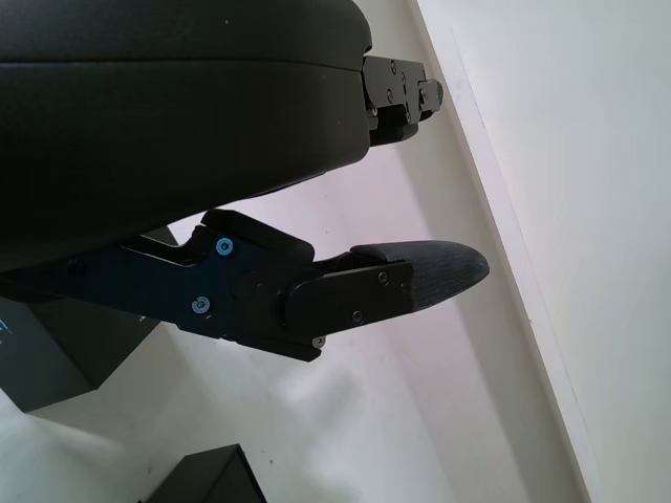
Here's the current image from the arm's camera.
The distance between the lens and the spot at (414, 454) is 20 inches.
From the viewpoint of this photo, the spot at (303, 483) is 12 inches away.
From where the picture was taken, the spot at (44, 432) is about 6 inches away.
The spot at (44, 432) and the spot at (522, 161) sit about 17 inches from each other.
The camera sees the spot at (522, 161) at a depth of 16 inches.
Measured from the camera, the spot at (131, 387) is 8 inches away.
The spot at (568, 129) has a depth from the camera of 16 inches.
